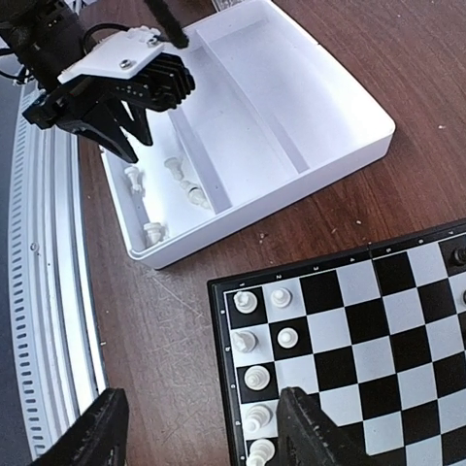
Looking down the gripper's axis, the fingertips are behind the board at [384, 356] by 96 millimeters.
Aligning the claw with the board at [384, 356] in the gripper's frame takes 144 millimeters to the right and 89 millimeters down.
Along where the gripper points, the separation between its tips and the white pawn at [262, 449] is 65 millimeters.
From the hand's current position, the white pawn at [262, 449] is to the right.
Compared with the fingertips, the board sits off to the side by 144 millimeters to the right.
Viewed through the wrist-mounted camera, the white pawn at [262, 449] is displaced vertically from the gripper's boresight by 152 millimeters down.
